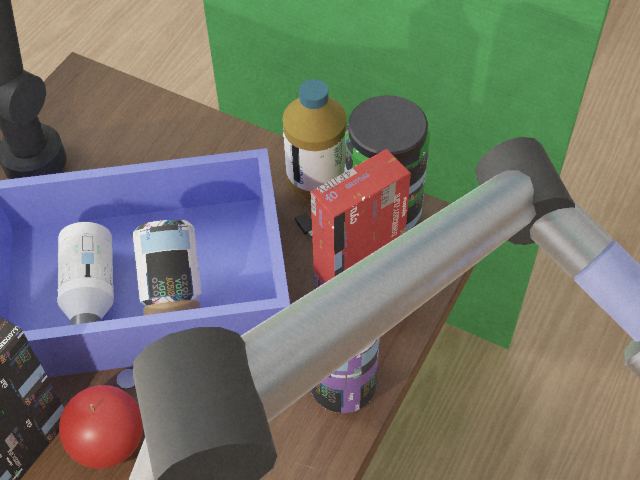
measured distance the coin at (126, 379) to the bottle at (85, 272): 11.5cm
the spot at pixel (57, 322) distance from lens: 101.1cm
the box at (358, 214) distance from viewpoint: 89.8cm
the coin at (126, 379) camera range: 97.3cm
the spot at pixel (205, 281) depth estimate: 103.7cm
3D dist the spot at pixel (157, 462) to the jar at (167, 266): 53.6cm
